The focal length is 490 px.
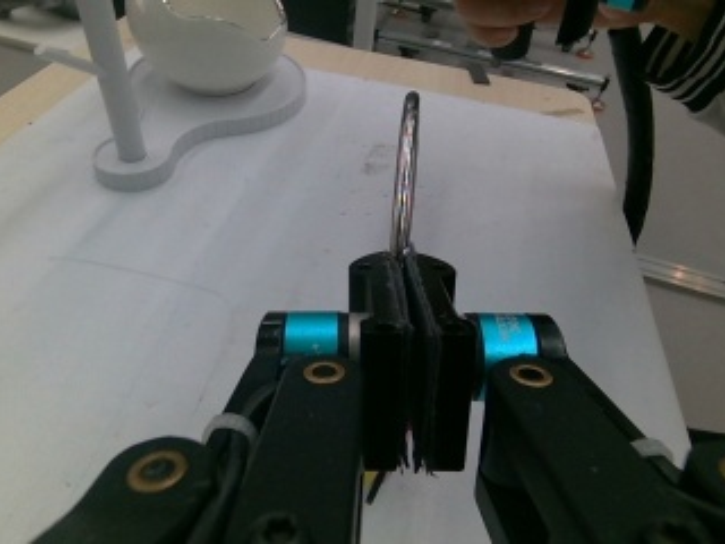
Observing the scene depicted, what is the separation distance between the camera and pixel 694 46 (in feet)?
0.979

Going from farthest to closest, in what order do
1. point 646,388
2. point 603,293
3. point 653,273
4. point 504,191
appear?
point 653,273 → point 504,191 → point 603,293 → point 646,388

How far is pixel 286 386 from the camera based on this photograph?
0.067 metres

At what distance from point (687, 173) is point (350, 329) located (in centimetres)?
206.6

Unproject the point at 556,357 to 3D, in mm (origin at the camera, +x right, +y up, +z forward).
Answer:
(29, -13, 76)

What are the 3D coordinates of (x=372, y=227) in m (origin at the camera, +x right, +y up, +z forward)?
(0.007, 0.033, 0.367)

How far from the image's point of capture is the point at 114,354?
0.876ft

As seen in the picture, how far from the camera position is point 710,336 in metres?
1.264

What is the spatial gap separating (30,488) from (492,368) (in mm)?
237

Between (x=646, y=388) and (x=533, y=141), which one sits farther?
(x=533, y=141)

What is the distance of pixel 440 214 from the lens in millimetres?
388

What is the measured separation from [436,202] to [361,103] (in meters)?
0.163

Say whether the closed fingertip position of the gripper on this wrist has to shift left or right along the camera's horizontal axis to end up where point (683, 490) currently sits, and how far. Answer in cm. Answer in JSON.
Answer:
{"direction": "right", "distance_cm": 2.9}

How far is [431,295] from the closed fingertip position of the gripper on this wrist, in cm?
2.5

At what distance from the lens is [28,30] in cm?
177.0

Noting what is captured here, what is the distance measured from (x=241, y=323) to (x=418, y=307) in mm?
221

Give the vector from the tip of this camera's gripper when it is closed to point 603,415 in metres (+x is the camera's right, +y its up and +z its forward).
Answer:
(0.024, -0.011, -0.051)

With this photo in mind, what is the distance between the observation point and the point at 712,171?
1.792m

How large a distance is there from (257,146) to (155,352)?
217mm

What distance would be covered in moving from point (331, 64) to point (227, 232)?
312 mm

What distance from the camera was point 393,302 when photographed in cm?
8.8

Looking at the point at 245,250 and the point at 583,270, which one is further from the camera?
the point at 583,270

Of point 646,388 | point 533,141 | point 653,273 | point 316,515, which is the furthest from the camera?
point 653,273

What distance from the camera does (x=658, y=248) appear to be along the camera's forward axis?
1456 mm

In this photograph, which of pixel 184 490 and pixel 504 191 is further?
pixel 504 191

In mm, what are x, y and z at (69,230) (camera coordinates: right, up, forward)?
(-200, 29, 327)

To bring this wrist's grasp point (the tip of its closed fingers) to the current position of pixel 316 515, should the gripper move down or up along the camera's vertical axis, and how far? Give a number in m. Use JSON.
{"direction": "down", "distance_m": 0.016}
